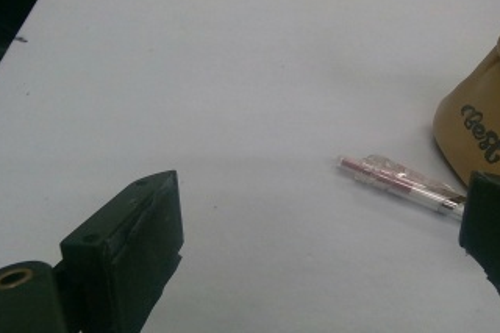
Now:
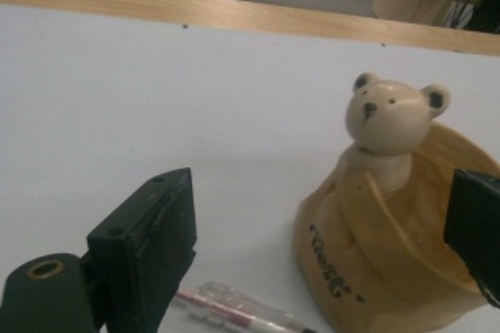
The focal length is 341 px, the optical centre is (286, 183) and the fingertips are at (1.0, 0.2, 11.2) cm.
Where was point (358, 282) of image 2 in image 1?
out of view
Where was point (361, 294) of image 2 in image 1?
out of view
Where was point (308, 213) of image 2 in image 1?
[457, 100]
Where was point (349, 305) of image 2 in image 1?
out of view
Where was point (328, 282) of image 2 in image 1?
[485, 150]
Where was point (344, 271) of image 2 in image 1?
out of view
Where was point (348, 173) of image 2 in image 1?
out of view
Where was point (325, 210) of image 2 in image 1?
[485, 84]
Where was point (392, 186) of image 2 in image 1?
out of view
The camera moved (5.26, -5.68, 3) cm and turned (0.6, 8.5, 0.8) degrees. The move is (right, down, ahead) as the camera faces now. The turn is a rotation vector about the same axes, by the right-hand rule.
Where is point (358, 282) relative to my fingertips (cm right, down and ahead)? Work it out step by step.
Same point in image 1: out of view, so can't triangulate
Depth ≈ 12.9 cm
Right of the camera = (x − centre x) × depth / focal length = (358 − 286) × 12.9 / 341 = 2.7 cm
Down from the camera = (y − centre y) × depth / focal length = (282 − 183) × 12.9 / 341 = 3.7 cm
Offset = (right, down, depth) − fingertips = (2.7, 3.7, 12.9) − (1.0, 0.2, 11.2) = (1.7, 3.5, 1.7) cm
Between the fingers? no
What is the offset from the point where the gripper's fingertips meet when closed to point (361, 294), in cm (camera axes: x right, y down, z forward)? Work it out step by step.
Same point in image 1: out of view, so can't triangulate
Depth ≈ 13.0 cm
Right of the camera = (x − centre x) × depth / focal length = (361 − 286) × 13.0 / 341 = 2.9 cm
Down from the camera = (y − centre y) × depth / focal length = (294 − 183) × 13.0 / 341 = 4.2 cm
Offset = (right, down, depth) − fingertips = (2.9, 4.2, 13.0) − (1.0, 0.2, 11.2) = (1.9, 4.0, 1.8) cm
Between the fingers? no
